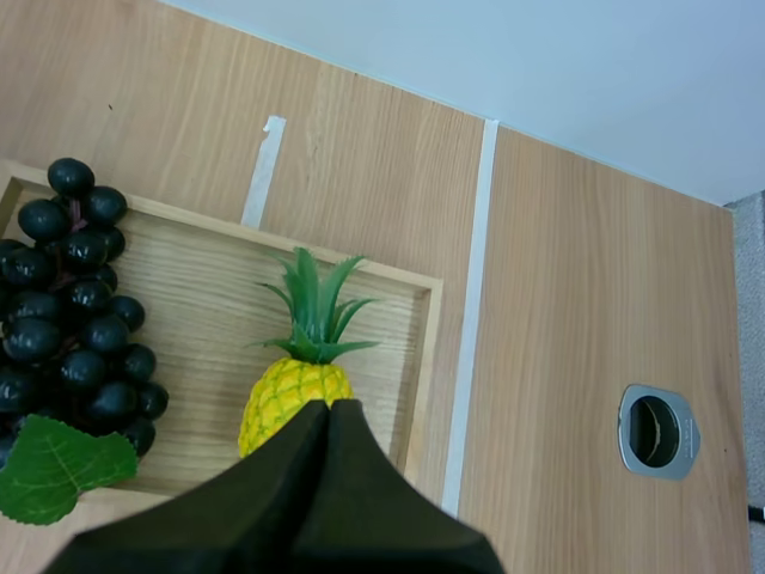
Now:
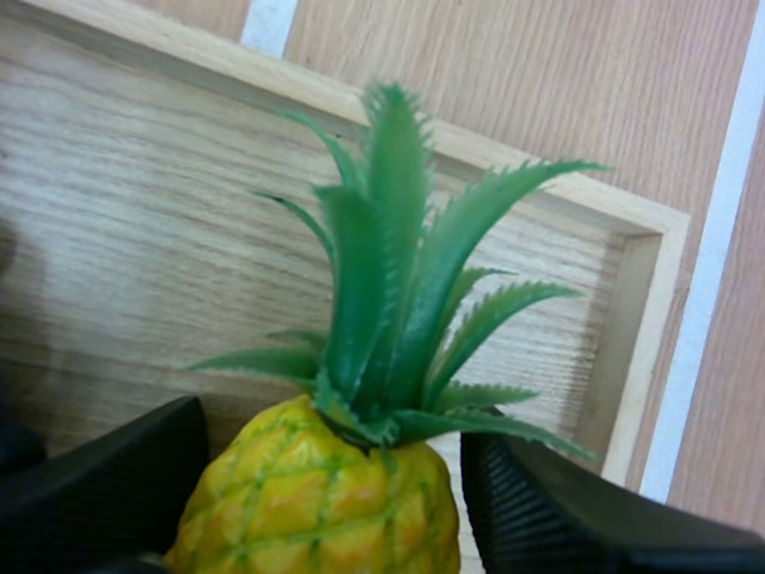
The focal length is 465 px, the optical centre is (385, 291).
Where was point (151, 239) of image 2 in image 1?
[207, 305]
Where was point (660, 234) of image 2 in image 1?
[430, 289]
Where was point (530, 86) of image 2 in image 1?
[373, 229]
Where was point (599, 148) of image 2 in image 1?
[409, 254]
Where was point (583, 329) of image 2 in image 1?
[407, 336]
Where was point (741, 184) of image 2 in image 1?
[482, 265]
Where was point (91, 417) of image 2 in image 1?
[180, 386]
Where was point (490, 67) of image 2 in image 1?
[353, 222]
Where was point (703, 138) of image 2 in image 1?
[459, 245]
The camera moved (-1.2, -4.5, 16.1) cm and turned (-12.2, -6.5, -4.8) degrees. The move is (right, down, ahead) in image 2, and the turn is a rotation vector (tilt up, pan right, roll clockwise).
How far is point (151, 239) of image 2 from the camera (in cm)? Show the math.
Same point in image 1: (207, 305)
Lens distortion: small
Corrected for the turn = (207, 305) rotated by (12.2, 6.5, 4.8) degrees = (266, 194)
Disparity in x = 266 - 151 = 115 px
Pixels from centre = 266 - 385 = -119 px
Depth = (focal length × move right - pixels from centre × move ahead) / disparity = (465 × (-1.2) - (-119) × 16.1) / 115 = (-558 - (-1915.9)) / 115 = 1357.9 / 115 = 11.8 cm
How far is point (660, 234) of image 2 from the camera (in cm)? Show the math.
Same point in image 1: (430, 289)
Lens distortion: small
Corrected for the turn = (430, 289) rotated by (12.2, 6.5, 4.8) degrees = (490, 194)
Disparity in x = 490 - 660 = -170 px
Pixels from centre = 490 - 385 = 105 px
Depth = (focal length × move right - pixels from centre × move ahead) / disparity = (465 × (-1.2) - 105 × 16.1) / (-170) = (-558 - 1690.5) / (-170) = -2248.5 / (-170) = 13.2 cm
